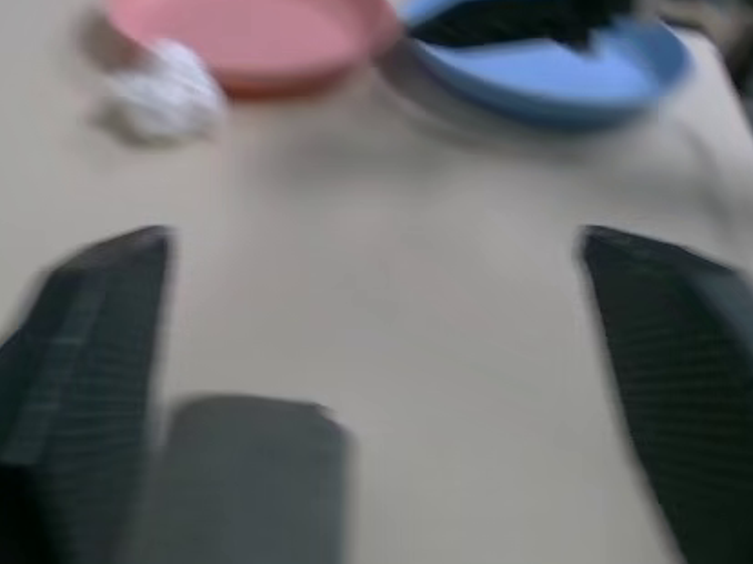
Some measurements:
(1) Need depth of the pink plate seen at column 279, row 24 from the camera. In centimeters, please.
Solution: 50.7 centimeters
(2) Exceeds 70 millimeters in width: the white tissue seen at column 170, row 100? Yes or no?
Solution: No
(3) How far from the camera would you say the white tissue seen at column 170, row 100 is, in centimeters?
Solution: 38.2 centimeters
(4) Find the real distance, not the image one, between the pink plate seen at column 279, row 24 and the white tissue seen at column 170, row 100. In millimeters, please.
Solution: 151 millimeters
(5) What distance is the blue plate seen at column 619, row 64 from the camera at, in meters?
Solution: 0.498 meters
